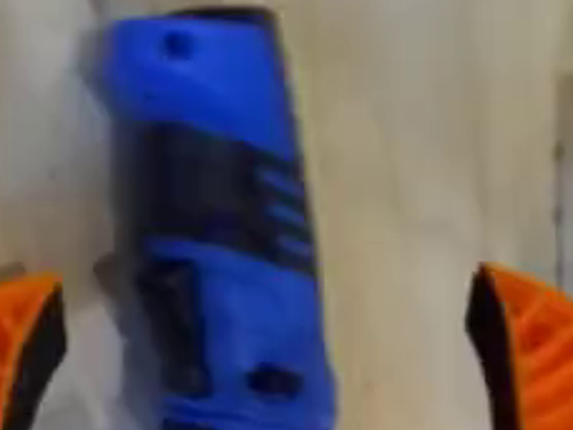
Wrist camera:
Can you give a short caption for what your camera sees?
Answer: Blue and black tool between orange gripper fingers
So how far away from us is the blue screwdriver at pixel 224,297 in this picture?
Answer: about 208 mm
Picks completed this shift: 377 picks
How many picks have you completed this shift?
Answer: 377 picks
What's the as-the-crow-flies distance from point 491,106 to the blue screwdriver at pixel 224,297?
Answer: about 161 mm
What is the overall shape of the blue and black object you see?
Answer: Long with rounded corners
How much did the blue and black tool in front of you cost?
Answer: I can't tell its price from a photo.
